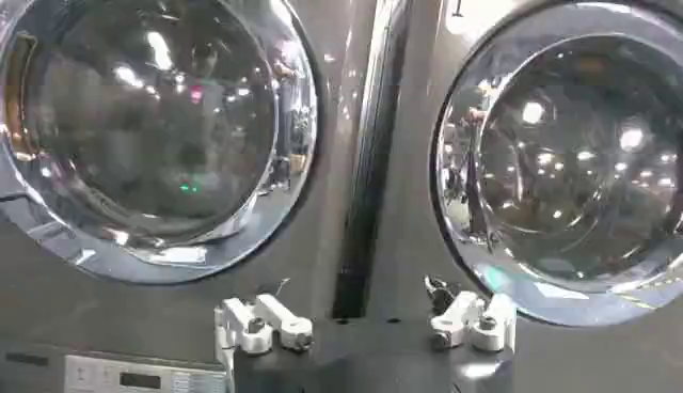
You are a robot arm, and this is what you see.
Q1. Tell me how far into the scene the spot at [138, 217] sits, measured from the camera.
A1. 25in

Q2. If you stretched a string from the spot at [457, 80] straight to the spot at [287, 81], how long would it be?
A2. 11in

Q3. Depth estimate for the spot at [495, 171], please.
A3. 25in

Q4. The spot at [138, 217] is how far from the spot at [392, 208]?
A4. 18in

